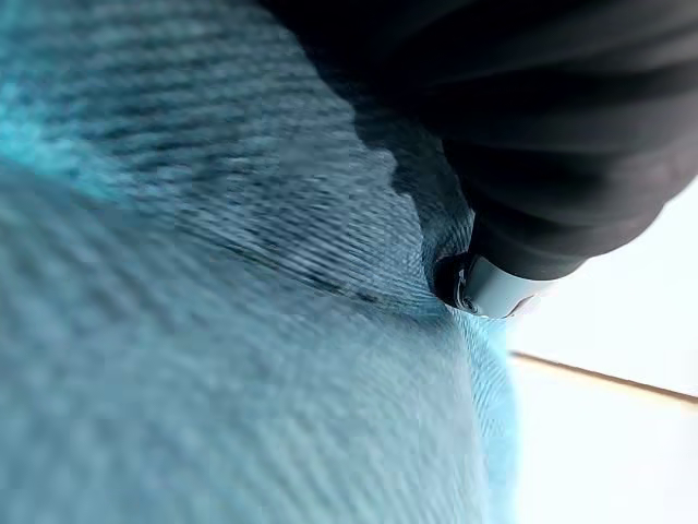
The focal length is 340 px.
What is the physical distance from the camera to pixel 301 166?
0.203 feet

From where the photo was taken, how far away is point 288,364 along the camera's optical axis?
0.06 metres

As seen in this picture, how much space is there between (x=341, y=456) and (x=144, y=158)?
0.201 feet

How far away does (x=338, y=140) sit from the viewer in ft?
0.20

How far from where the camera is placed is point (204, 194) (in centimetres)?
5.7

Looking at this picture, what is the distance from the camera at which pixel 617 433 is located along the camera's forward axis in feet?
2.41

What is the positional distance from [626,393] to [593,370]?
0.226 ft

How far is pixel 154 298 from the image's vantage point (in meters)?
0.05

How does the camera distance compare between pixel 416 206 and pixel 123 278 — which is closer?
pixel 123 278

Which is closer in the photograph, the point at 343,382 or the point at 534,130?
the point at 534,130

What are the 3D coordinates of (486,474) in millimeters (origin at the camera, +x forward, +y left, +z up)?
(108, -41, -60)

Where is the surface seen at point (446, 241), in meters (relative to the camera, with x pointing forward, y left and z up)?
(0.088, -0.023, 0.010)

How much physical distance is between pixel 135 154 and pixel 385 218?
4.5 centimetres

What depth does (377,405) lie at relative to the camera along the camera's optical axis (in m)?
0.07

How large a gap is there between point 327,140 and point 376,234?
2.2 centimetres

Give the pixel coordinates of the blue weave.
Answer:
(217, 328)

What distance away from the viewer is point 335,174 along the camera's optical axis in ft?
0.21
